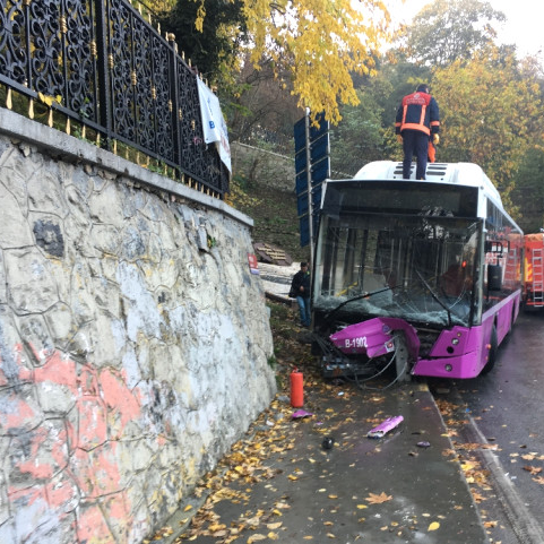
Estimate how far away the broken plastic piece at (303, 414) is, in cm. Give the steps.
Endpoints: (291, 417), (312, 413)
True span ~ 28.5 cm
Apparent span = sqrt((312 - 291)**2 + (417 - 413)**2) = 21 px
Focal length ~ 530 px
Depth = focal length * true span / apparent span = 530 * 28.5 / 21 = 719.3 cm
